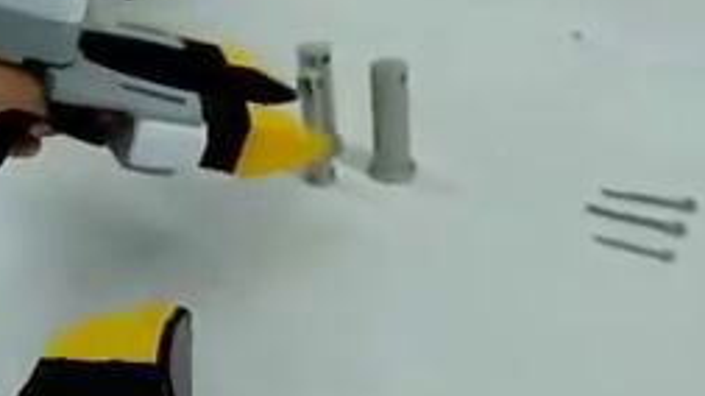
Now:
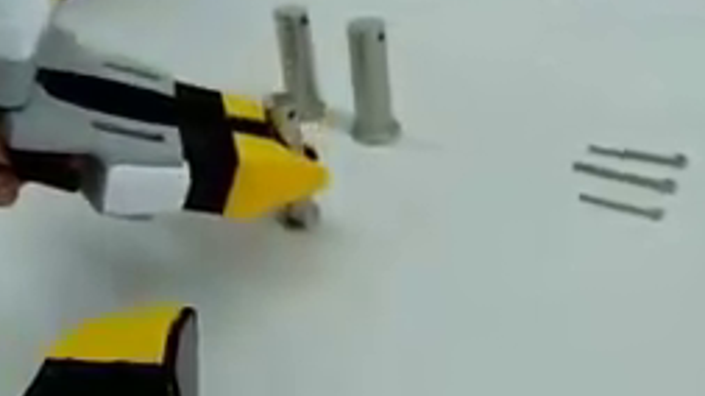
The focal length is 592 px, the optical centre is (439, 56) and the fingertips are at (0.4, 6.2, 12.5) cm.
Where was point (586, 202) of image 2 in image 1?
[598, 243]
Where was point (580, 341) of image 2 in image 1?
[594, 375]
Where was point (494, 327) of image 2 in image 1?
[510, 360]
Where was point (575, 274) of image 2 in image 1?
[588, 311]
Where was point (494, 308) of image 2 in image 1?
[510, 341]
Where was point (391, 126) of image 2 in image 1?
[408, 166]
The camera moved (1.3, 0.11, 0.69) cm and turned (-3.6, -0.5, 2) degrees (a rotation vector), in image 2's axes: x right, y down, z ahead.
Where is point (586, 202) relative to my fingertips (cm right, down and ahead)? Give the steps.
Match in image 1: (598, 243)
Lens distortion: too large to triangulate
Estimated depth ≈ 26.0 cm
Right of the camera ≈ 6.7 cm
Down from the camera ≈ 6.7 cm
From the fingertips = (right, down, depth) - fingertips = (6.7, 6.7, 26.0) - (0.4, 6.2, 12.5) = (6.3, 0.5, 13.5) cm
Between the fingers? no
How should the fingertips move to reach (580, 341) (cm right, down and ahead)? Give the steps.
Match in image 1: (594, 375)
Lens distortion: too large to triangulate
Estimated depth ≈ 19.0 cm
Right of the camera ≈ 5.1 cm
Down from the camera ≈ 10.2 cm
From the fingertips = (right, down, depth) - fingertips = (5.1, 10.2, 19.0) - (0.4, 6.2, 12.5) = (4.7, 4.0, 6.5) cm
Between the fingers? no
